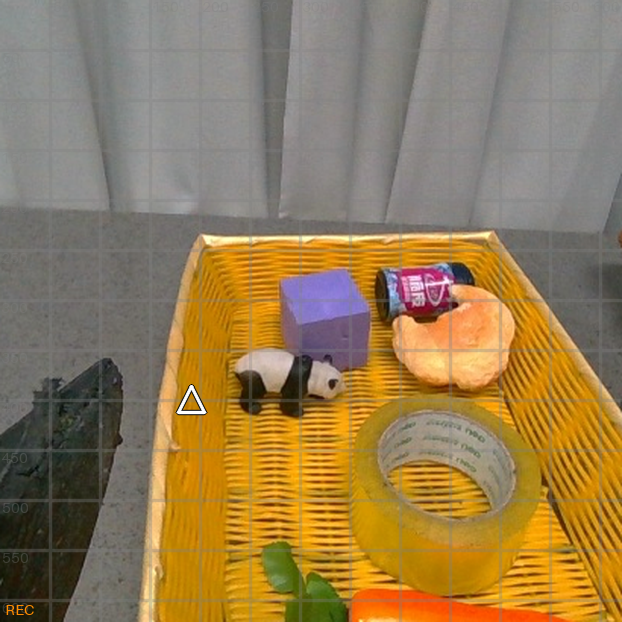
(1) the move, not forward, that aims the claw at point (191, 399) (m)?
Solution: 0.088 metres left, 0.208 metres down.
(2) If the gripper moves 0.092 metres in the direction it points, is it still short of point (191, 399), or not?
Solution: Yes.
